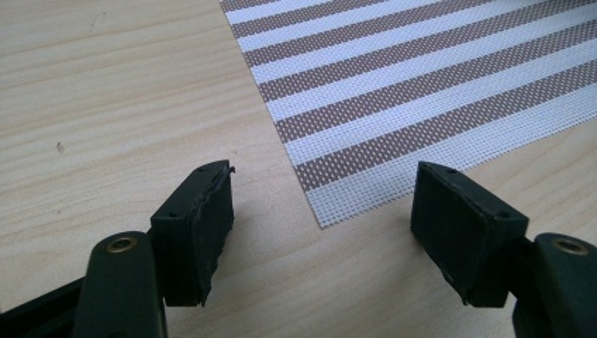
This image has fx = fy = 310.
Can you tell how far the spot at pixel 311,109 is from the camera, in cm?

It's 13.2 centimetres away.

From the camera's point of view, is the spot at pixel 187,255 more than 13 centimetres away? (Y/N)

N

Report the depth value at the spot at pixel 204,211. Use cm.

Depth: 7.2 centimetres.

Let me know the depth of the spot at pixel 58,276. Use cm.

I'd estimate 9.8 centimetres.

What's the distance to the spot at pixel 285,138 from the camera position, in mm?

124 millimetres, roughly.

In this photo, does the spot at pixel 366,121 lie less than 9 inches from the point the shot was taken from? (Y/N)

Y

